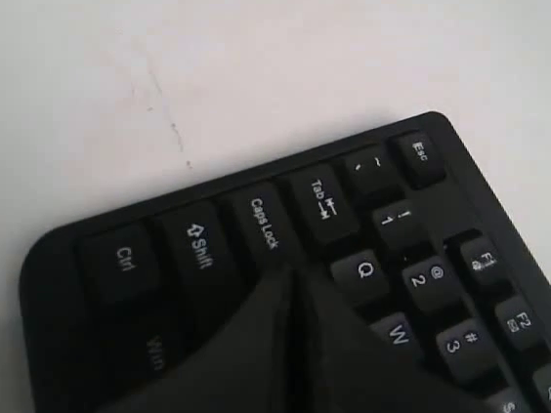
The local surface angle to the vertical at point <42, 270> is 74°.
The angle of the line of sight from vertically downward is 24°.
